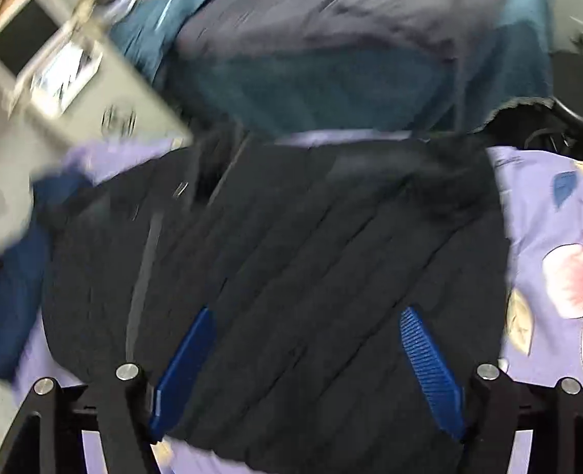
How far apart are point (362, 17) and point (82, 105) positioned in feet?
3.154

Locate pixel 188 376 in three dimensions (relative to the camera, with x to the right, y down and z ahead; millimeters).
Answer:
(-31, 42, 85)

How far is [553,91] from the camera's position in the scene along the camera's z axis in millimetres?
491

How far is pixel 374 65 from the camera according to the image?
56.4 centimetres

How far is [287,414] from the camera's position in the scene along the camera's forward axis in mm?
220

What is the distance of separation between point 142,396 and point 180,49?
4.315 feet

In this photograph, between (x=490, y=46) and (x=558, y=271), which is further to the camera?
(x=490, y=46)

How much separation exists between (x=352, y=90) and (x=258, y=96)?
45.3 centimetres

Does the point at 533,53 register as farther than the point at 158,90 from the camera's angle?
No

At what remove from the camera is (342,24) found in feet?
1.689

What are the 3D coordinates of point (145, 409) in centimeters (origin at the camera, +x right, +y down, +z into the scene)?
(-3.7, 4.3, 6.4)

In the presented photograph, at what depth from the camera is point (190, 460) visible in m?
0.270

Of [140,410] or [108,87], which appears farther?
[108,87]

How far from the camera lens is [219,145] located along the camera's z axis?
1.252ft

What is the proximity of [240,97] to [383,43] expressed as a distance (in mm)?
760

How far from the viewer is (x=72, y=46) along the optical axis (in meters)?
0.760

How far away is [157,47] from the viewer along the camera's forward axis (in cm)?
103.3

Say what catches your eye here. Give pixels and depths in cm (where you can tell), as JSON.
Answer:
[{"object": "black quilted jacket", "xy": [286, 261]}, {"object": "desk", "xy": [127, 93], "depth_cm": 98.0}]
